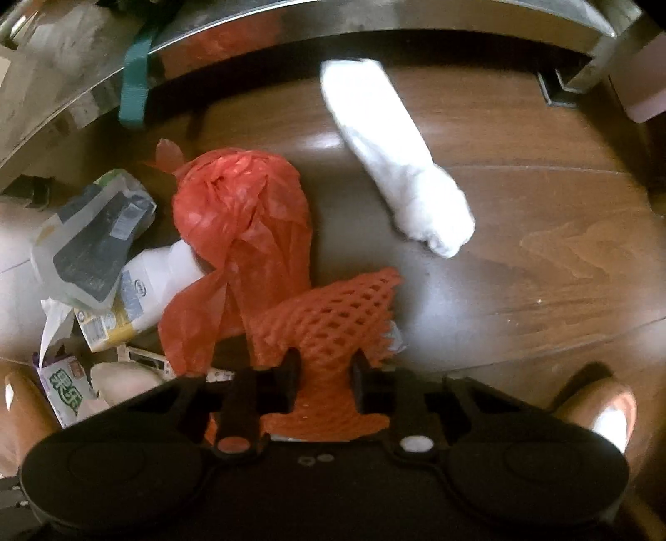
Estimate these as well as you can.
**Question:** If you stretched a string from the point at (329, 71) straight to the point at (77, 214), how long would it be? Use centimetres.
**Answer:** 20.9 cm

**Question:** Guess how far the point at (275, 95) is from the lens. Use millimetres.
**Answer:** 208 mm

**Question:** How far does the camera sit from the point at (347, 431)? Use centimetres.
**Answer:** 12.7 cm

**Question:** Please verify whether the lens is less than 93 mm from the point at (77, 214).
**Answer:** Nope

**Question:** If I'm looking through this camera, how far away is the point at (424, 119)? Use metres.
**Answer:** 0.195 m

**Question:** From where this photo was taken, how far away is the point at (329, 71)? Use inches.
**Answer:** 7.3 in

